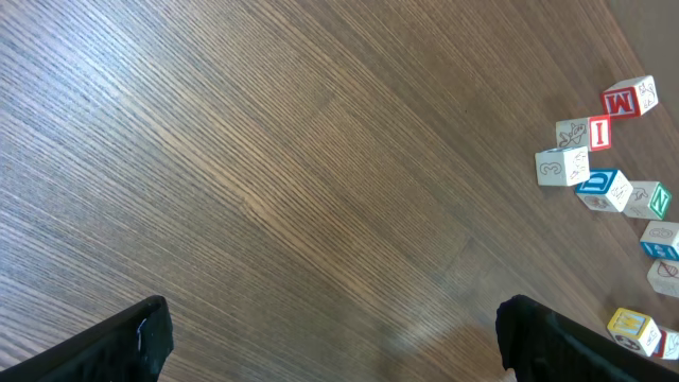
Query: How far forward must the end effector still travel before its fingertips draw even with the red-faced cube at (630,97)? Answer in a sentence.
Result: The approach-axis offset between the TCP and the red-faced cube at (630,97) is 26.3 centimetres.
Query: How far left or right of the fingertips is the red-faced cube at (630,97)? Answer in a sentence.
Result: The left/right displacement of the red-faced cube at (630,97) relative to the tool tip is 27.7 centimetres to the right.
Query: Say whether I should move up or down, in my camera's view, to point at the red-faced cube at (630,97). Answer in a sentence.
Result: For pointing at the red-faced cube at (630,97), the required shift in the wrist image is up.
